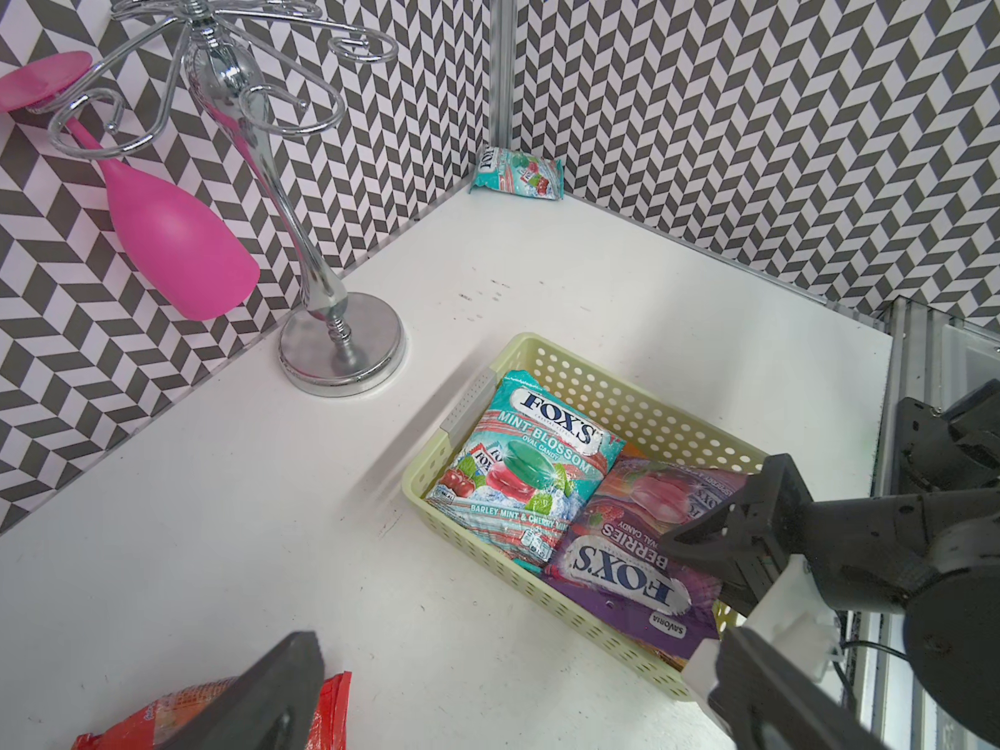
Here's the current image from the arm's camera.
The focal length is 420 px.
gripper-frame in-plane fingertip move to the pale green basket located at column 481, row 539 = 12 mm left and 164 mm down
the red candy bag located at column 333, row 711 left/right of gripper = left
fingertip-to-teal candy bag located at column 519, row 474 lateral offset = 20 mm right
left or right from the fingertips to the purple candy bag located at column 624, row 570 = right
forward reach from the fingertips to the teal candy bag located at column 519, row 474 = 236 mm
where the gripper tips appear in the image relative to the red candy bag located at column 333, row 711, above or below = above
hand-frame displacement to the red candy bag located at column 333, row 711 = 118 mm left, 234 mm down and 111 mm forward
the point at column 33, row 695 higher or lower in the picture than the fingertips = lower
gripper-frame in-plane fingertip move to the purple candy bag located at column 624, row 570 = 98 mm right and 169 mm down
